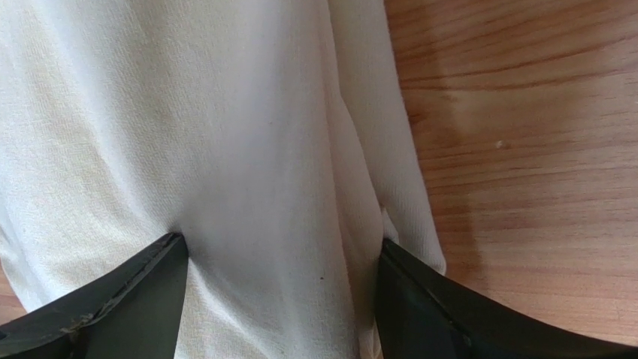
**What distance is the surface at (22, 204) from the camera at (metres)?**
Approximately 0.173 m.

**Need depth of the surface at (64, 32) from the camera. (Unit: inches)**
Approximately 4.9 in.

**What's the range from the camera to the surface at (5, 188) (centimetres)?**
Approximately 17.2 cm.

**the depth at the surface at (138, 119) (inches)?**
Approximately 5.1 in.

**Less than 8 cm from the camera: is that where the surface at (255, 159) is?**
No.

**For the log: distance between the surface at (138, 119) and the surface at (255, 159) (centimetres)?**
Approximately 3.7 cm.

